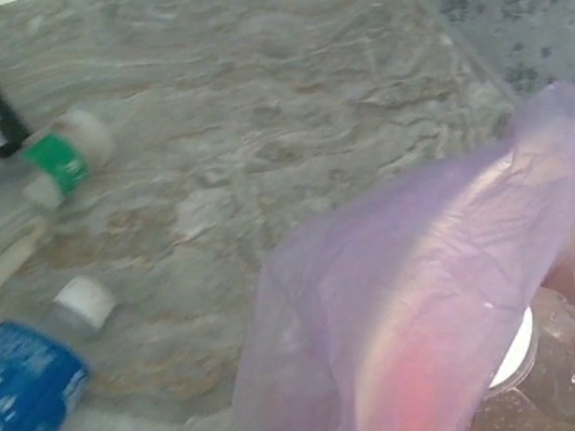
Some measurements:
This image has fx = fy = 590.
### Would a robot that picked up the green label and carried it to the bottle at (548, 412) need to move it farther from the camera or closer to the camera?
closer

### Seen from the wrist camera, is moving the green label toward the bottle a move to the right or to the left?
right

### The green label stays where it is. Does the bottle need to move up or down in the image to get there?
up

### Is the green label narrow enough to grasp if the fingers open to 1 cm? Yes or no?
No

